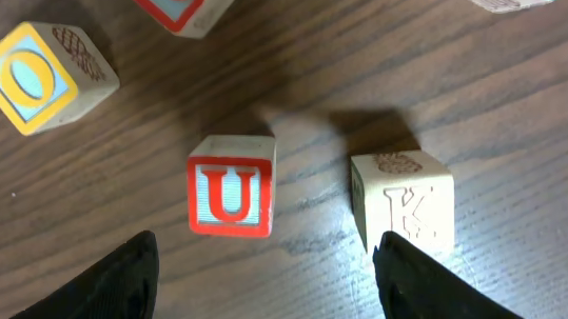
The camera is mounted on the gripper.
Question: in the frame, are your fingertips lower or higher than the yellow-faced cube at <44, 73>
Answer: Lower.

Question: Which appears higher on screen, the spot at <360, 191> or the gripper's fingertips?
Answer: The spot at <360, 191>.

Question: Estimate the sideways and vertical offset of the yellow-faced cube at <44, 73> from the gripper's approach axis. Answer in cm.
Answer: Left 7.4 centimetres / up 3.9 centimetres.

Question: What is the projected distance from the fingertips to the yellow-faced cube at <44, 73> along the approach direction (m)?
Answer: Approximately 0.041 metres.

